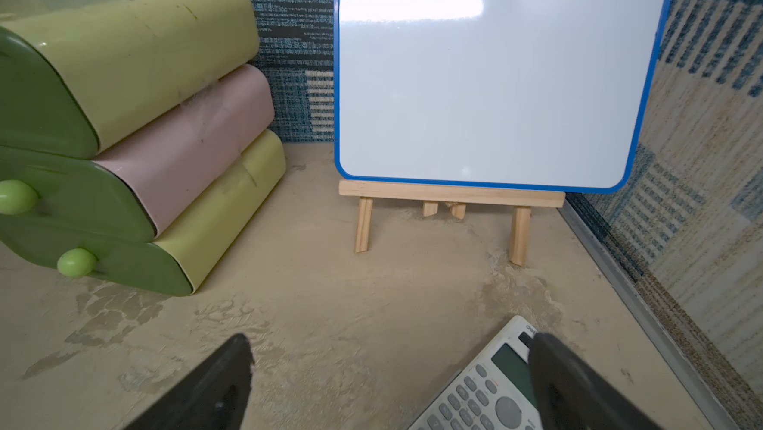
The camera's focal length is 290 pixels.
> How far should the end effector advance along its axis to be level with the calculator at (475, 396) (cm)?
7.2cm
> What two moves in the plane perpendicular to the gripper's axis would put the TCP in line with the calculator at (475, 396) (cm)?
Right by 6.3cm and down by 14.8cm
